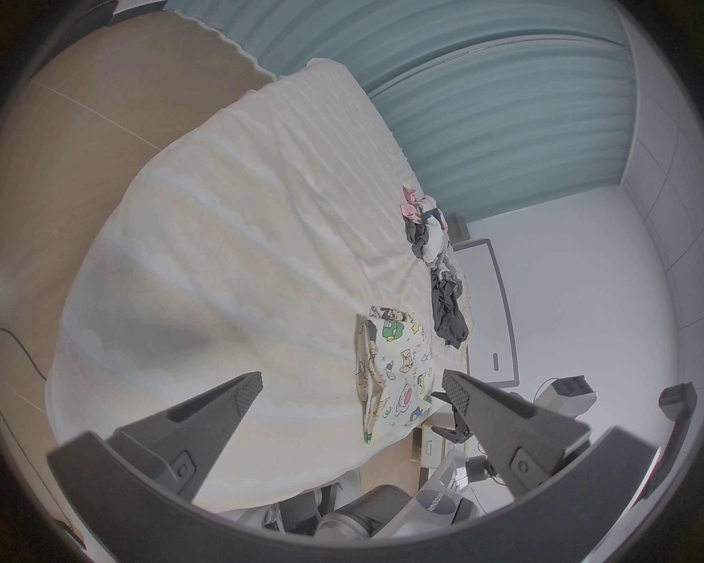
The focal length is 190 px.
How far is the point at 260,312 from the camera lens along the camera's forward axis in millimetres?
170

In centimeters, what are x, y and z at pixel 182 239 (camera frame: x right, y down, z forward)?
(-14.1, -3.5, 12.2)

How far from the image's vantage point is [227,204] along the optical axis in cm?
16.1

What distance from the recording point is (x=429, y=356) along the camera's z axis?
41.6 cm

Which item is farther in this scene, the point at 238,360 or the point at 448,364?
the point at 448,364

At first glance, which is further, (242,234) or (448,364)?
(448,364)

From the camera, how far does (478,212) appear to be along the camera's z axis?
187.2 centimetres

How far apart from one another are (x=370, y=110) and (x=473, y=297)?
173.6 centimetres

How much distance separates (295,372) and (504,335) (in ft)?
6.136

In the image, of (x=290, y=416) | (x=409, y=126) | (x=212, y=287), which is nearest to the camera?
(x=212, y=287)

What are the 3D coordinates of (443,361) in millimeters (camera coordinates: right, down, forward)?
(391, 346, 734)

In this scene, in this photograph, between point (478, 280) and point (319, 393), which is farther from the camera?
point (478, 280)

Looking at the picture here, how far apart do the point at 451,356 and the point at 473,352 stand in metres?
0.828

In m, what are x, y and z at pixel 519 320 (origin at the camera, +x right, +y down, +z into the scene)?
(1.487, 0.349, 1.328)

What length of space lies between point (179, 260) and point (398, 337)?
12.54 inches

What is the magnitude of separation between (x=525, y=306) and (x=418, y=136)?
1.713 meters

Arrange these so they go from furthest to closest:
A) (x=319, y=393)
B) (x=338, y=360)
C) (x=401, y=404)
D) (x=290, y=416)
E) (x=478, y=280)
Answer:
(x=478, y=280), (x=401, y=404), (x=338, y=360), (x=319, y=393), (x=290, y=416)

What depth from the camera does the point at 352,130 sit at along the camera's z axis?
0.482 metres

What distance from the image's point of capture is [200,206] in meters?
0.138

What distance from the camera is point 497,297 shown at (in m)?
1.520

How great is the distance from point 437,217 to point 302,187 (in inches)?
25.83

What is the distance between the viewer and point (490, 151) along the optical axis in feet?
3.805

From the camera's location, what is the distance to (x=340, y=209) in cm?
33.0
